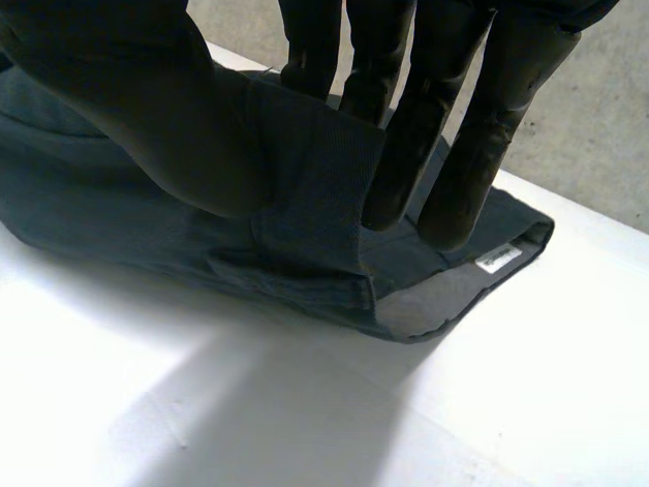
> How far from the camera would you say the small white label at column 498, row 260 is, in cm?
The depth is 32.9 cm.
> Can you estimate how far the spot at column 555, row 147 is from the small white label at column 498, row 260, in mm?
That's roughly 357 mm.
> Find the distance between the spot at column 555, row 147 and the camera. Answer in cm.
Estimated at 58.8 cm.
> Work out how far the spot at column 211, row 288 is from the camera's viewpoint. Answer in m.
It's about 0.202 m away.
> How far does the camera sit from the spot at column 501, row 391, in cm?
Somewhere near 21.3 cm.
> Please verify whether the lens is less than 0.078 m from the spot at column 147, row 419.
No
